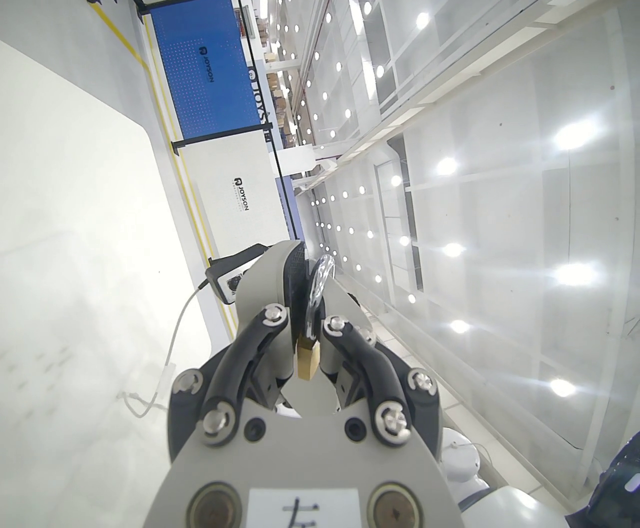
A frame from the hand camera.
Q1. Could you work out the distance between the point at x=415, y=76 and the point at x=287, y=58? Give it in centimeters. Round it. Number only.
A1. 574

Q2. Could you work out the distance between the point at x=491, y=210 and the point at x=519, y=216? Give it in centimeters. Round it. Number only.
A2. 57

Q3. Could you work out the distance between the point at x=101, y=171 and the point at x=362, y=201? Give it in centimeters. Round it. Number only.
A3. 912

